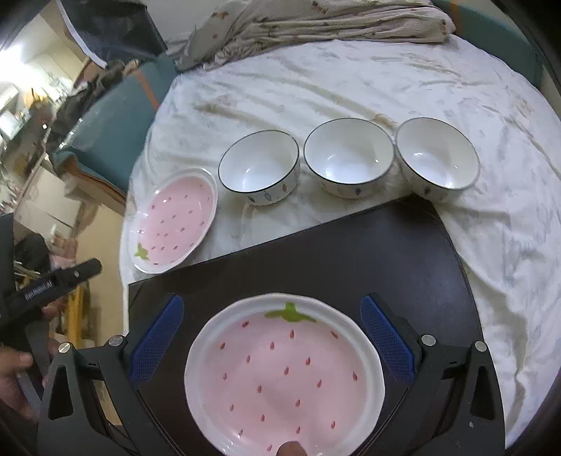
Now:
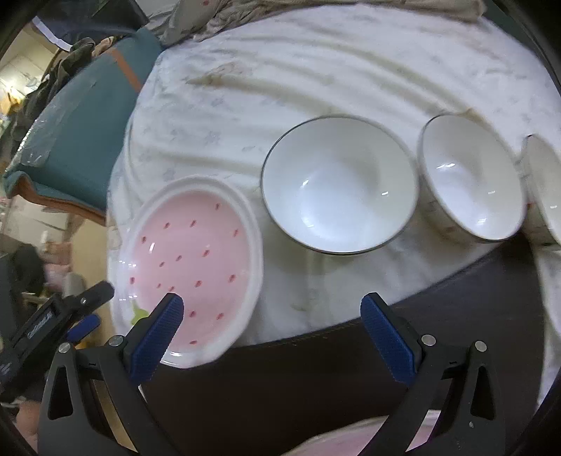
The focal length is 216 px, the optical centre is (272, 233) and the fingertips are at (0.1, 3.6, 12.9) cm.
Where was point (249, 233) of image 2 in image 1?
[214, 197]
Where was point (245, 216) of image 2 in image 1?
[213, 189]
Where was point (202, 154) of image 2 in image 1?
[197, 157]
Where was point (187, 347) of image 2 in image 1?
[167, 264]
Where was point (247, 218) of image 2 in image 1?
[214, 190]
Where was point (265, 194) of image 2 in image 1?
[220, 175]
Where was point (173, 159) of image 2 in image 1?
[178, 160]
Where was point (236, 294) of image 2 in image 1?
[200, 232]
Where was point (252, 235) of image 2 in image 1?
[215, 197]
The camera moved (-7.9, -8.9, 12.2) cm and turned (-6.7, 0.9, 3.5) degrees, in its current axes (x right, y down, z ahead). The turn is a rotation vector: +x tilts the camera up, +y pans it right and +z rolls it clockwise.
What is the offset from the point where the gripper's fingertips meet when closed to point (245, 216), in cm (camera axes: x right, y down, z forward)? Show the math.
In image 1: (213, 189)
Lens distortion: too large to triangulate
Estimated depth ≈ 19.7 cm
Right of the camera = (x - centre x) × depth / focal length = (245 - 272) × 19.7 / 216 = -2.5 cm
Down from the camera = (y - centre y) × depth / focal length = (216 - 233) × 19.7 / 216 = -1.6 cm
From the fingertips = (right, down, depth) - fingertips = (-2.5, -1.6, 19.7) - (0.1, 3.6, 12.9) = (-2.6, -5.2, 6.8) cm
Would closing now pinch that exact spot? no
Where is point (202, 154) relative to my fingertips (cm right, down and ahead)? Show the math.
In image 1: (197, 157)
Lens distortion: too large to triangulate
Estimated depth ≈ 25.2 cm
Right of the camera ≈ -8.8 cm
Down from the camera ≈ -10.1 cm
From the fingertips = (right, down, depth) - fingertips = (-8.8, -10.1, 25.2) - (0.1, 3.6, 12.9) = (-8.9, -13.7, 12.3) cm
Would closing now pinch that exact spot? no
